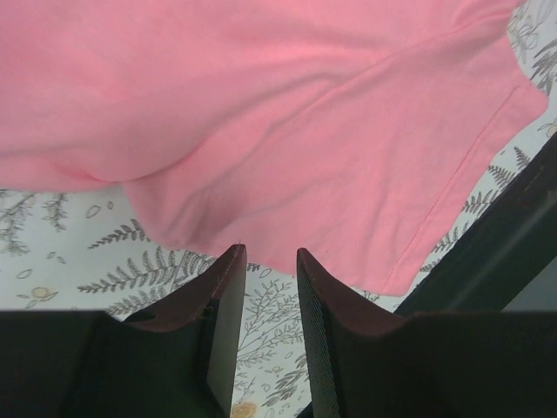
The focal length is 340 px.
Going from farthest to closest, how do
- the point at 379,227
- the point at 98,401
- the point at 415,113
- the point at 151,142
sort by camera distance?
the point at 379,227 → the point at 415,113 → the point at 151,142 → the point at 98,401

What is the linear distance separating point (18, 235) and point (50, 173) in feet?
0.129

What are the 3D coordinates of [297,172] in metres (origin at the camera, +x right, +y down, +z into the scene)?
(0.015, -0.022, 0.195)

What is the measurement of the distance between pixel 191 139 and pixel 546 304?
40.1cm

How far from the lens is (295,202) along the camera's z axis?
0.670ft

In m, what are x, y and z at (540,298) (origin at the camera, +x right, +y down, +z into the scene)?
(0.275, 0.088, 0.345)

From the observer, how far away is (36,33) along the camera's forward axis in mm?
131

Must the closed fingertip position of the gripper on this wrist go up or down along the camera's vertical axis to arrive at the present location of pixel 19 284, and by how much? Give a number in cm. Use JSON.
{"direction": "down", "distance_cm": 2.0}

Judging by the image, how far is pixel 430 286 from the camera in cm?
28.2

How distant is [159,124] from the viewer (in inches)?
6.34

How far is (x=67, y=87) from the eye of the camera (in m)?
0.143

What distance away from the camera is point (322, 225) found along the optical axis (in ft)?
0.717

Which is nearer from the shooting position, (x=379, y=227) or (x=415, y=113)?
(x=415, y=113)

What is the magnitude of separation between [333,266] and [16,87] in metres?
0.200

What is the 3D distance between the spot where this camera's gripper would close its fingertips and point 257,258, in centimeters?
6.8

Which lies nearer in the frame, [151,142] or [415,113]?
[151,142]

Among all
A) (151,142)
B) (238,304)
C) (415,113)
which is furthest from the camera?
(415,113)

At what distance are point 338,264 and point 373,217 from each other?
1.61 inches

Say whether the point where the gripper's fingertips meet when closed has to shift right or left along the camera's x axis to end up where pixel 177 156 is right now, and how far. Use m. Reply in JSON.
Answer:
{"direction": "left", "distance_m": 0.045}

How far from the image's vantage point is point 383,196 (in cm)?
22.1

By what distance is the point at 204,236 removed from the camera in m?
0.198

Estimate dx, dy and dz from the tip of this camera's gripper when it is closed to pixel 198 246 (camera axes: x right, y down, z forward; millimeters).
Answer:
(-41, 2, 51)

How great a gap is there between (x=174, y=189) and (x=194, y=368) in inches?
5.22

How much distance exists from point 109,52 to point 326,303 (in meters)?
0.133

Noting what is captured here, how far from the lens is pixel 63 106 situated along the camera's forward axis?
0.146 metres

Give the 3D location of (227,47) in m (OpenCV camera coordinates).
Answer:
(-0.020, -0.074, 0.153)
